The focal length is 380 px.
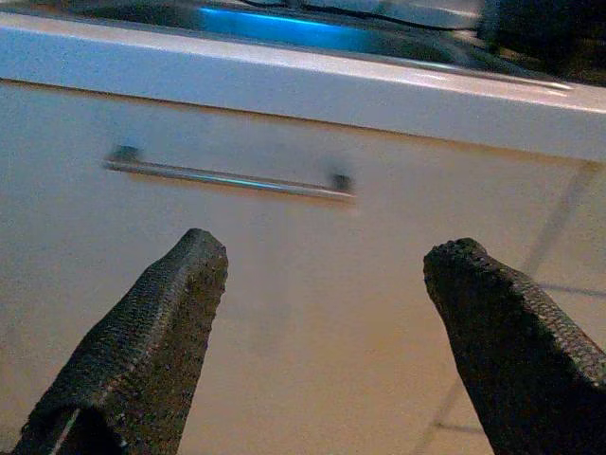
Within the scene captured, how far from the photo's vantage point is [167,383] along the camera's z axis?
6.5 cm

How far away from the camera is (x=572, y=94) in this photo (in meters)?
0.294

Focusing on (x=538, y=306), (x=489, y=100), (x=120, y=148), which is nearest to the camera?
(x=538, y=306)

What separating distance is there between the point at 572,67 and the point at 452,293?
1.315 ft

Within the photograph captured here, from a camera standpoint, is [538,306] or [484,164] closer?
[538,306]

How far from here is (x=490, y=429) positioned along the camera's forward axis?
0.075 metres

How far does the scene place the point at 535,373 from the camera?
6.4cm

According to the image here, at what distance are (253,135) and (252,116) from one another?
15 millimetres

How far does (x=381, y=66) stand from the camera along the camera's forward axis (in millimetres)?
280

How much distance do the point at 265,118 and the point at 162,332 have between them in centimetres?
23.5

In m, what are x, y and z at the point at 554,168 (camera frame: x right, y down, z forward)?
(0.192, -0.042, 0.287)

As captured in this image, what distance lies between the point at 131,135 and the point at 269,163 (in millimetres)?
110

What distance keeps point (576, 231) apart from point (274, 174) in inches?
10.17

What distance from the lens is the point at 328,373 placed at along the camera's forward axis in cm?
44.4

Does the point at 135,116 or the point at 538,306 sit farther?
the point at 135,116

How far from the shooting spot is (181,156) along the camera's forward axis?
0.990 feet

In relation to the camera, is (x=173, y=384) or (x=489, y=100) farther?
(x=489, y=100)

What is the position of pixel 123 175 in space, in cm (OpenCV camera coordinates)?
(-15.0, -4.0, 31.8)

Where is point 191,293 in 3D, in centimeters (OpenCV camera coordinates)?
(-2.2, 1.4, 7.7)

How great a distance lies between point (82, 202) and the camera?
0.338 metres

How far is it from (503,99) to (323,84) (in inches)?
4.89

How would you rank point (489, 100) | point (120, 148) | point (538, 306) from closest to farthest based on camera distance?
1. point (538, 306)
2. point (489, 100)
3. point (120, 148)

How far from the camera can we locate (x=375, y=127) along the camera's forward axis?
0.894ft
